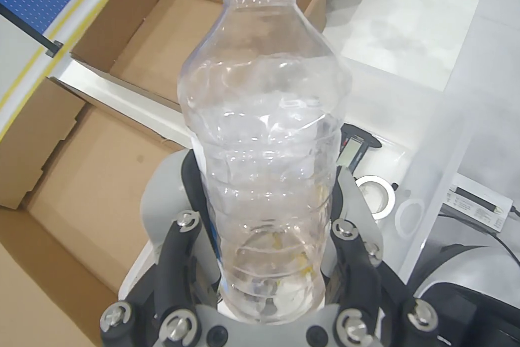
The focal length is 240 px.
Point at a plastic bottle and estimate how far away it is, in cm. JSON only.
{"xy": [262, 120], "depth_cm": 8.0}
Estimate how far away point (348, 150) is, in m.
0.276
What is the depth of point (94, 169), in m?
0.354
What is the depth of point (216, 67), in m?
0.077
